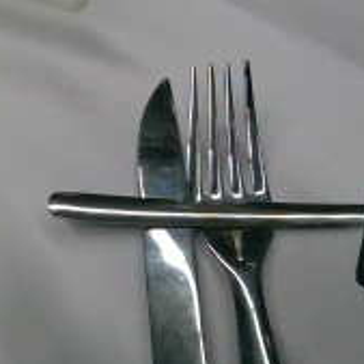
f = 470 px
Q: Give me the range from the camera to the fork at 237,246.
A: approximately 13.6 cm
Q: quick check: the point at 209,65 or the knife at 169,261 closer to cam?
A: the knife at 169,261
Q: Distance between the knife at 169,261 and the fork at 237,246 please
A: approximately 2.0 cm
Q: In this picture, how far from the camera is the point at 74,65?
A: approximately 18.0 cm
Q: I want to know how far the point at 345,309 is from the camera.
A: approximately 13.1 cm
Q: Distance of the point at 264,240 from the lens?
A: approximately 13.8 cm
